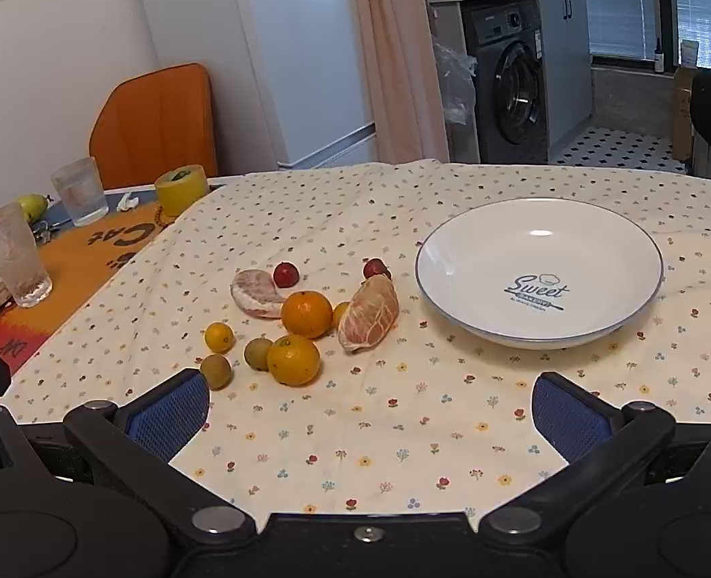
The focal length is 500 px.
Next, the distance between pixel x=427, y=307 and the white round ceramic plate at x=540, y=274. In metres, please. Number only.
0.107
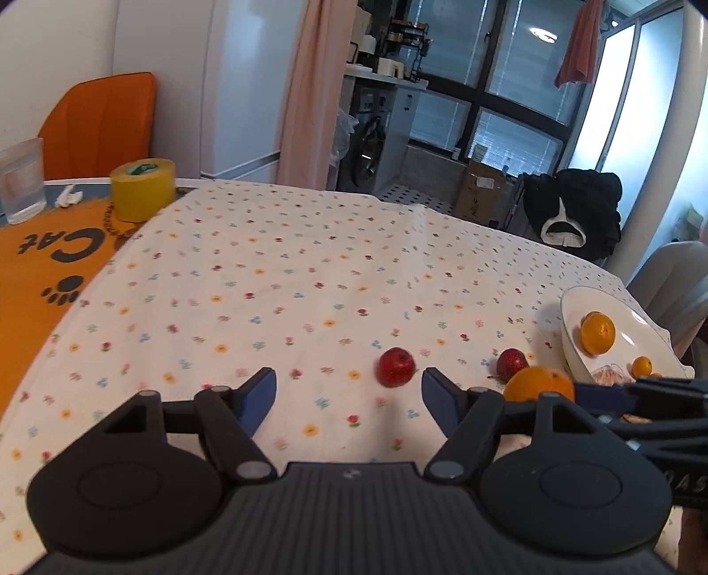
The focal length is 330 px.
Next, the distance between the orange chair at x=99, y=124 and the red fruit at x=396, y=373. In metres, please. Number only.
1.027
